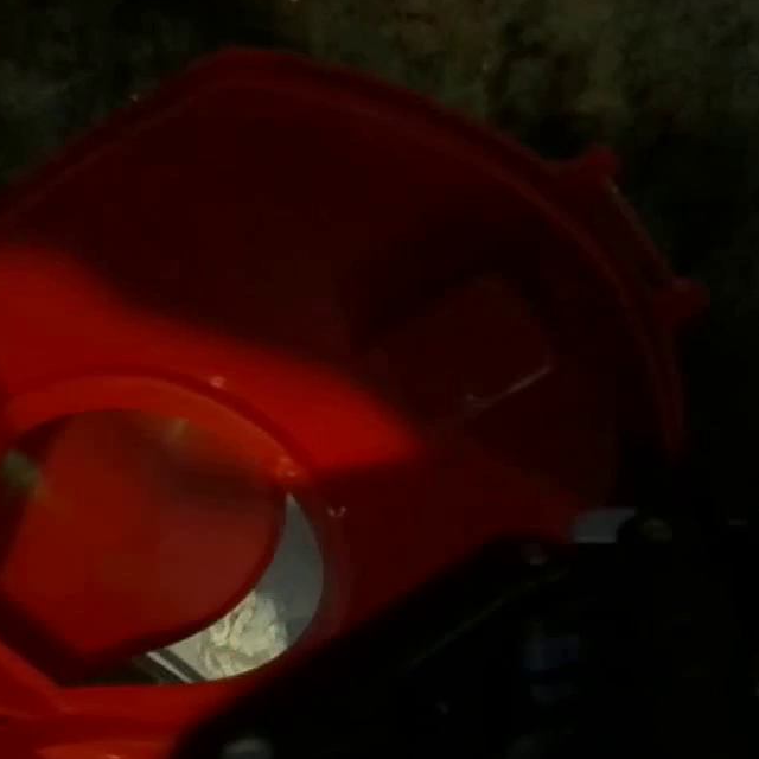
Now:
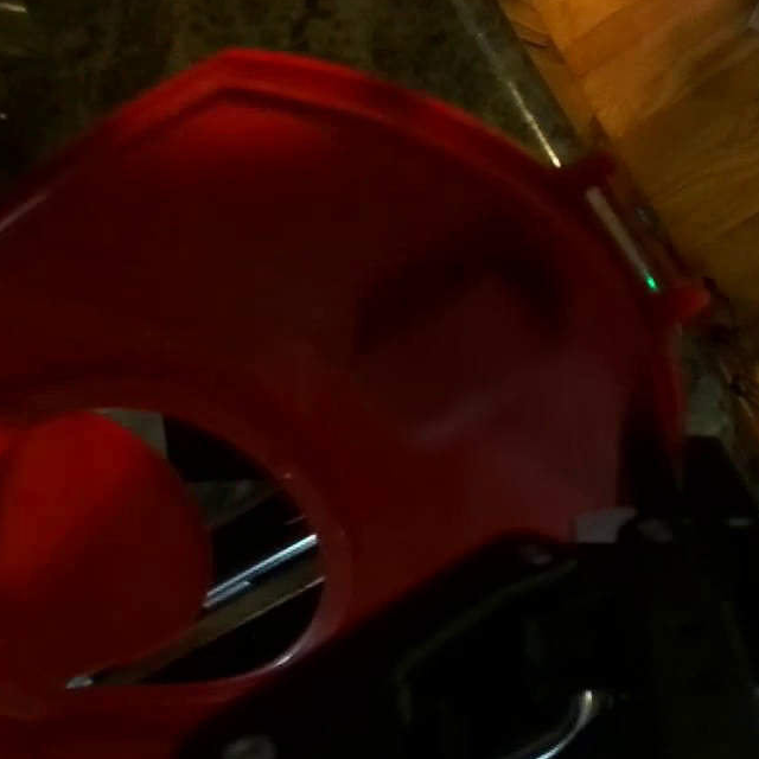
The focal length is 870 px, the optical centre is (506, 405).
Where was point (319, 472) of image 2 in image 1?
moved
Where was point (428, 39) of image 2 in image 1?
[724, 10]
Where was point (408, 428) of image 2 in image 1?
moved
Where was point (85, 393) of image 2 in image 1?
moved
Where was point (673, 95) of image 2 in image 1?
out of view
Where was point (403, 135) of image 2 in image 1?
moved
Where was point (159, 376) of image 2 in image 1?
moved
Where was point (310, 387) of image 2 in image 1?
moved
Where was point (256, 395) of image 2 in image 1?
moved
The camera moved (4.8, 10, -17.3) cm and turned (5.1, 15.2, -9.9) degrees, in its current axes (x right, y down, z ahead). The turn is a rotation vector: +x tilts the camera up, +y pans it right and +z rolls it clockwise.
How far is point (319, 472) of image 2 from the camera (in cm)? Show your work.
Same point in image 1: it moved, so can't triangulate
Depth by eye: about 18.4 cm
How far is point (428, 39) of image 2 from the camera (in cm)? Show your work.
Same point in image 1: (724, 10)
Lens distortion: small
Without the rotation = (724, 10) rotated by (-5.1, -15.2, 9.9) degrees = (540, 133)
Parallax in x = 540 - 428 = 112 px
Pixels from centre = 540 - 506 = 34 px
Depth = (focal length * move right - pixels from centre * move ahead) / parallax = (870 * 4.8 - 34 * (-17.3)) / 112 = (4176 - (-588.2)) / 112 = 4764.2 / 112 = 42.5 cm
